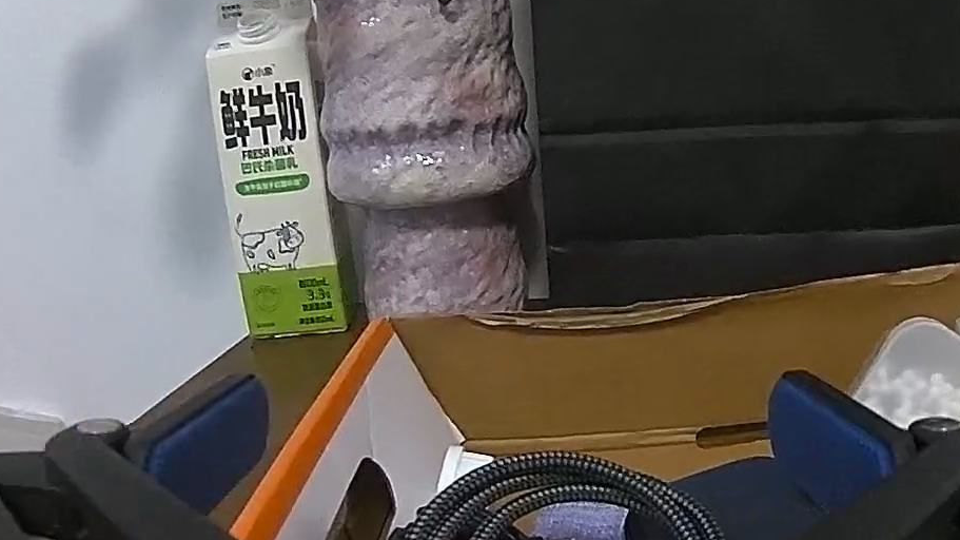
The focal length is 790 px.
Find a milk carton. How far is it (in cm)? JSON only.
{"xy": [259, 65], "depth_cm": 49.8}
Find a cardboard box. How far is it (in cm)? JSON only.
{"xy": [658, 389], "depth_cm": 33.5}
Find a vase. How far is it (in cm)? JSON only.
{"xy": [423, 109], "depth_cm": 44.9}
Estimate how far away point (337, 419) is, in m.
0.25
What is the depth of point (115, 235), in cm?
67.0
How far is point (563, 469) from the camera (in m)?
0.22
